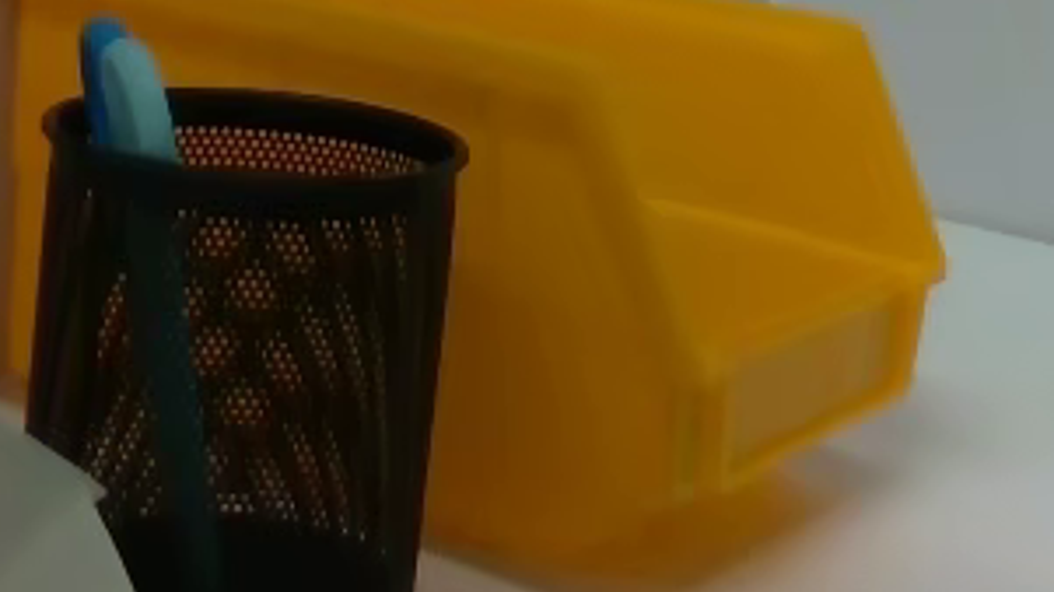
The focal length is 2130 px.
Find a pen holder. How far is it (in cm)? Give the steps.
Location: (246, 383)
Opposite edges: (29, 350), (436, 400)
Size in the image = sqrt((436 - 29)^2 + (400 - 350)^2) = 410 px
True size: about 7.9 cm
Distance = focal length * true size / size in the image = 2130 * 7.9 / 410 = 41.0 cm
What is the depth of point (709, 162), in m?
0.595
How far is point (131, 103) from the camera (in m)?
0.398
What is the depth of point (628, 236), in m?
0.460
